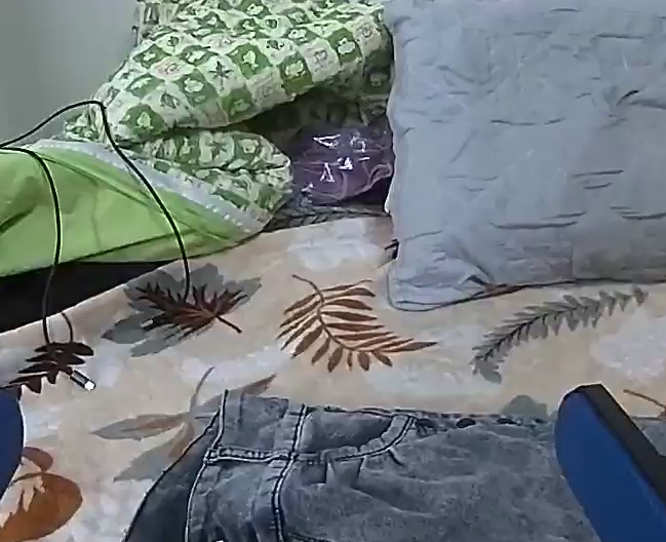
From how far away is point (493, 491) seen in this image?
14.83 inches

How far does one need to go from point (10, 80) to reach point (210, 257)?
74.1 cm

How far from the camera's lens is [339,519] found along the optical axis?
0.37 m

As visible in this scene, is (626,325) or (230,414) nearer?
(230,414)

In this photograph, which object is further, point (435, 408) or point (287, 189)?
point (287, 189)

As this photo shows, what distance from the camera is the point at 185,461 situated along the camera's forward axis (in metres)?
0.45

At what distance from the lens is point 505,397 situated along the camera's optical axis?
20.67 inches

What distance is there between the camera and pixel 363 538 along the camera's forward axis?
1.182 ft

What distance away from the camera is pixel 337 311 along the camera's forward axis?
638 millimetres

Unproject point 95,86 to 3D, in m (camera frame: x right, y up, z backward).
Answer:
(-0.451, 0.347, -1.103)

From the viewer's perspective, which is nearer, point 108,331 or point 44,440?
point 44,440

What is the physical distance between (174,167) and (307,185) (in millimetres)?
196

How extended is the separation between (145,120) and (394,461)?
0.46 m

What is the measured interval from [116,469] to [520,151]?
50.1 centimetres

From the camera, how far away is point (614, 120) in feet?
2.07

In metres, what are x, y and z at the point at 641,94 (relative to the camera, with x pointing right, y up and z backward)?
(0.357, 0.191, -0.639)

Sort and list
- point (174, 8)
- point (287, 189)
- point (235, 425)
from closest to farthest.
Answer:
1. point (235, 425)
2. point (287, 189)
3. point (174, 8)

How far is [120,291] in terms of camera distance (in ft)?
2.09

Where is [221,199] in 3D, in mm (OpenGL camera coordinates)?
(-125, 79, -693)

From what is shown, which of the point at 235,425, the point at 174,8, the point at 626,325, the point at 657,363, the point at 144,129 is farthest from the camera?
the point at 174,8

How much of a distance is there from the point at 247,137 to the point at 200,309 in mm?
224

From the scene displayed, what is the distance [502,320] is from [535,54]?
31.4 centimetres

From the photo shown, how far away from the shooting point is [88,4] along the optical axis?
1.02 meters
